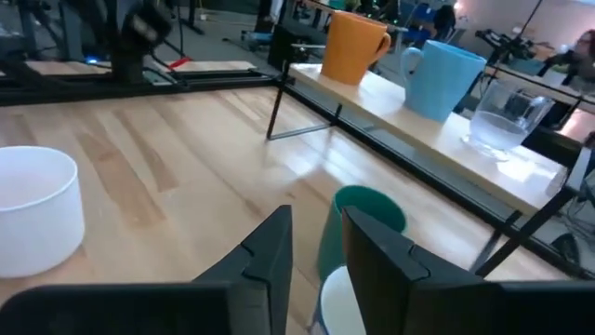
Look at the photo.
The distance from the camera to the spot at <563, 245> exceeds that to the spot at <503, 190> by 0.161 m.
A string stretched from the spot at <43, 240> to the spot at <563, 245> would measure 0.691 m.
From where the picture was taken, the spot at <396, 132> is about 0.399 m away.
